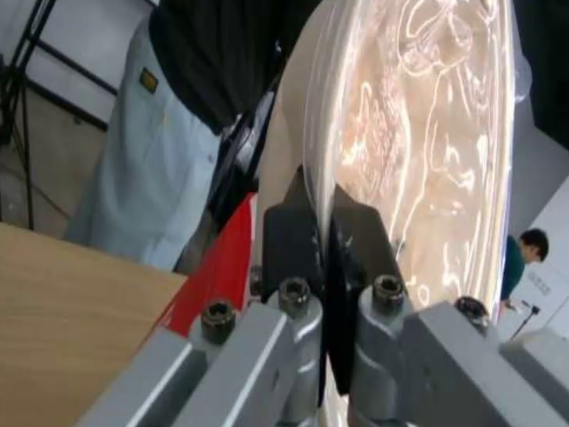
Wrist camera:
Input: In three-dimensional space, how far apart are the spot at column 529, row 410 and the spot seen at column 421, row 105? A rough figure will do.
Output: 14cm.
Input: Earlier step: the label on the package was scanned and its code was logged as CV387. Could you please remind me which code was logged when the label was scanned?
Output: CV387
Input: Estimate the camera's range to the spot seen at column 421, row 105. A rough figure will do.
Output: 18cm.
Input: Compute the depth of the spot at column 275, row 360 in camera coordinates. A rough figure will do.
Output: 8cm.
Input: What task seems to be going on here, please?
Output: Gripping a plastic-packaged item
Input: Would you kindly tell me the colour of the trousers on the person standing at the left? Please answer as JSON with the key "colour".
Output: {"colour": "light blue"}
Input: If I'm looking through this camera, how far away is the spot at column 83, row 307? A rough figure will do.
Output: 49cm.
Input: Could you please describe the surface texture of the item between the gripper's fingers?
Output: Shiny, clear and wrinkled
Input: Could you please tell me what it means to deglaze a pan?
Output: Loosening browned bits with liquid
